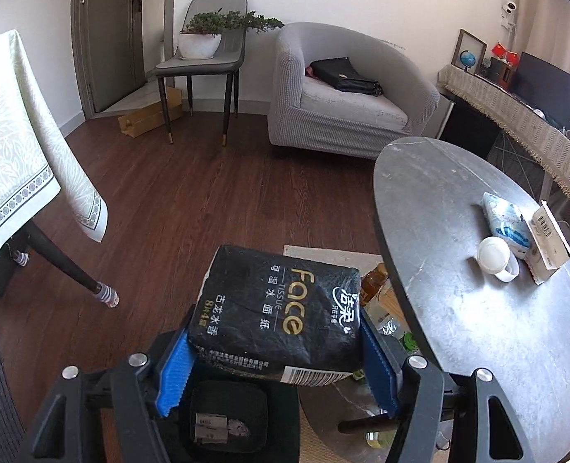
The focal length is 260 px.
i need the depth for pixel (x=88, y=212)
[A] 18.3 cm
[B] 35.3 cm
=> B
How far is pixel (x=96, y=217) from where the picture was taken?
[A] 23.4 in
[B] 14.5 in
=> B
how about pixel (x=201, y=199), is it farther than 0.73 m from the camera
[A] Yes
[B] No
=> A
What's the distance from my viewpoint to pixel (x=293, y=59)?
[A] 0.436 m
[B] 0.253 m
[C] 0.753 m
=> C
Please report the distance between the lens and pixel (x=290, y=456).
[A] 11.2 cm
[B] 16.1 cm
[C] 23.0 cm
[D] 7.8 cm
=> C
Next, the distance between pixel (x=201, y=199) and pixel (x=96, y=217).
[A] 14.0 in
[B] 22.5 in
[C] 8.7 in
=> B
